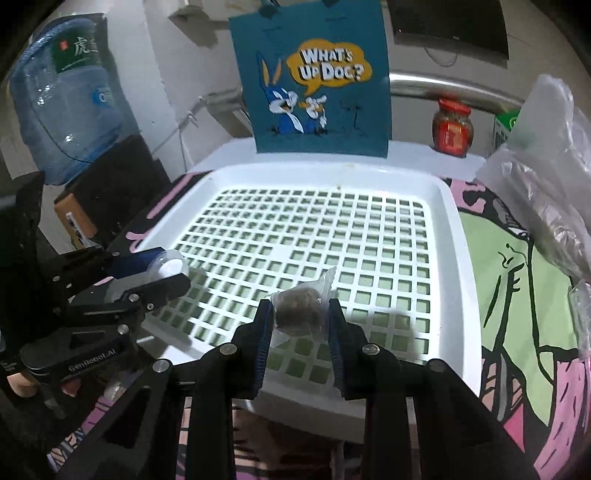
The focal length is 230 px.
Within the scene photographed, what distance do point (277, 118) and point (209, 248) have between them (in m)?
0.288

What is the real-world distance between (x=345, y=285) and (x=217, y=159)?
421 mm

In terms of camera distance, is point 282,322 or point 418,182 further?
point 418,182

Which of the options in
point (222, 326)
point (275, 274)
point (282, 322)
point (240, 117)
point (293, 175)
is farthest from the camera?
point (240, 117)

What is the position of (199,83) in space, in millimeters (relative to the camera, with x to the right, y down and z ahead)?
(-242, -408, 416)

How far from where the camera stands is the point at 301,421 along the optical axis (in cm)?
8.8

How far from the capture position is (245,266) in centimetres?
20.2

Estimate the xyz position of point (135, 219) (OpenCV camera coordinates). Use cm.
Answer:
(-29.7, -5.3, 33.7)

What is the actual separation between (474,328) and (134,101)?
713 mm

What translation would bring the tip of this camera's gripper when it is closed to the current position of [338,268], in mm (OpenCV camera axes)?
(32, -19, 54)

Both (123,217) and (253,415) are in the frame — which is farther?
(123,217)

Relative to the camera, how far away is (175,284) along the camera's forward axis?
14.9 cm

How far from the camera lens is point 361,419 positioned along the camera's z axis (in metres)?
0.084

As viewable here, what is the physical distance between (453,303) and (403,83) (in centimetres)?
40.9

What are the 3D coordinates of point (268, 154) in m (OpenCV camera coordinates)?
(-0.056, -0.182, 0.417)

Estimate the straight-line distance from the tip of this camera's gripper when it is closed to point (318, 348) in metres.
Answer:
0.034

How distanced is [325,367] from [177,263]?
0.478 ft

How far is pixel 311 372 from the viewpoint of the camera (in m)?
0.129

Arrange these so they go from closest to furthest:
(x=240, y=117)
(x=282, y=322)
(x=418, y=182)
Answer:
(x=282, y=322) < (x=418, y=182) < (x=240, y=117)

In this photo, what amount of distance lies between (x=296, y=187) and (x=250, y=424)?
0.256m

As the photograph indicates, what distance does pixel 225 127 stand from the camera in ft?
1.808

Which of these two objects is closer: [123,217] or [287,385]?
[287,385]

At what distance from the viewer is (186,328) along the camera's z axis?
0.537ft

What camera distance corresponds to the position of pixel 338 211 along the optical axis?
234 millimetres

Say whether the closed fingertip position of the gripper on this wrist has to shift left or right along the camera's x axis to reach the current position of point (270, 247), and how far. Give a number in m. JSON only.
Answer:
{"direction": "left", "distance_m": 0.027}

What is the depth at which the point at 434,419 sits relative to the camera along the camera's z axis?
1.71 inches

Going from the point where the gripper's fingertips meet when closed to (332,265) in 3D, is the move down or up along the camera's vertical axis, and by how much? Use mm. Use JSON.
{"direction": "up", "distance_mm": 22}
